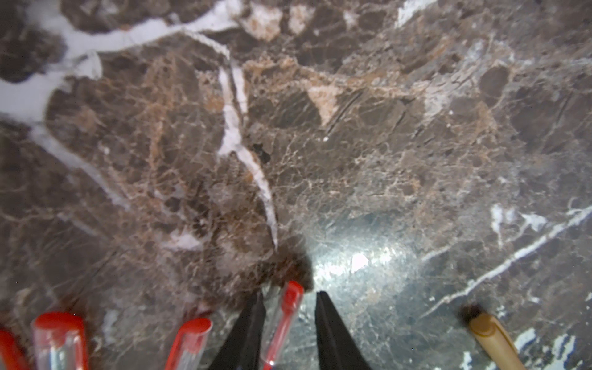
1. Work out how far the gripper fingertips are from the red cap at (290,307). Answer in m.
about 0.004 m
